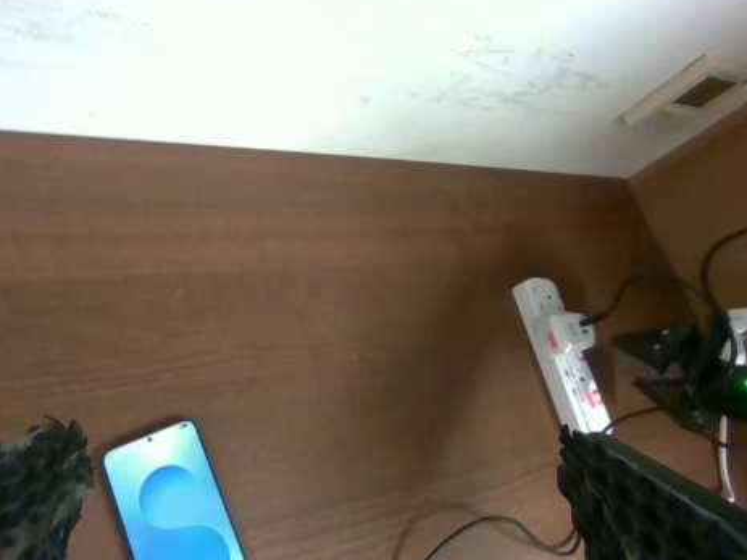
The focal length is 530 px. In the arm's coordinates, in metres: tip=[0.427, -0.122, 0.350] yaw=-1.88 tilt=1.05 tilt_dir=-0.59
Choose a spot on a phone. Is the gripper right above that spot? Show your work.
Phone: at (178, 526)
Spot straight below the gripper: (119, 542)
Error right in the image: about 0.039 m
Error up in the image: about 0.012 m
Image right, in the arm's axes = (cos(yaw), sin(yaw)) = (cos(-1.88), sin(-1.88)) = (-0.304, -0.953)
Image up, in the arm's axes = (-sin(yaw), cos(yaw)) = (0.953, -0.304)
Move = error right * image right + error up * image up = 0.039 * (-0.304, -0.953) + 0.012 * (0.953, -0.304) = (0.000, -0.041) m
Goal = tip + move = (0.427, -0.122) + (0.000, -0.041) = (0.427, -0.163) m
Distance to move = sqrt(0.000^2 + (-0.041)^2) = 0.041 m
Lined up (within 0.02 m)? 0.041 >= 0.02, so no
